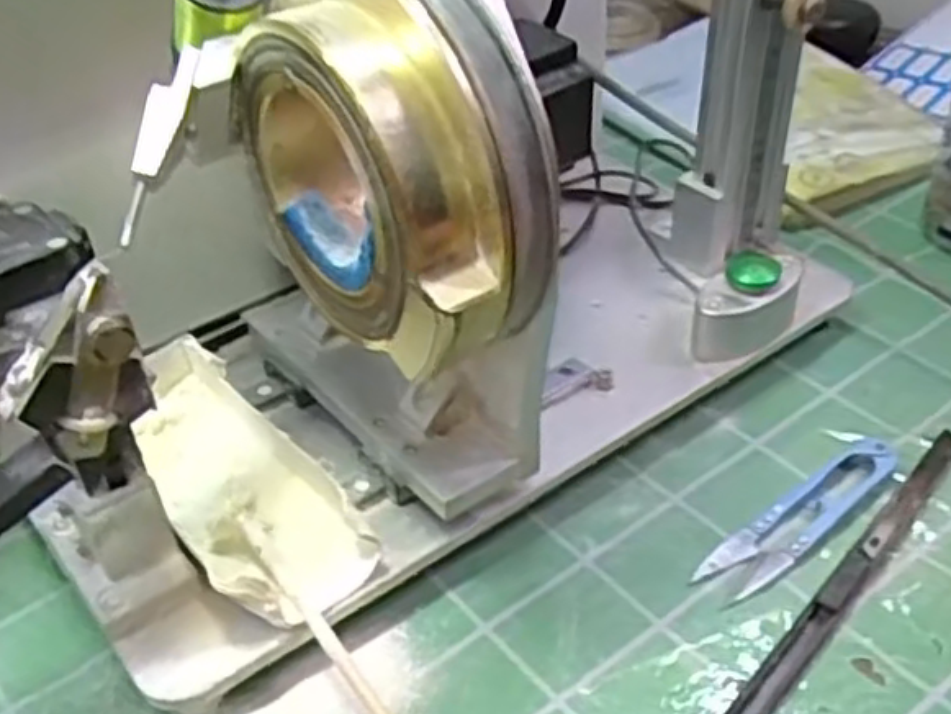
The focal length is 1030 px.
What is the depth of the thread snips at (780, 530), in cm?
39.1
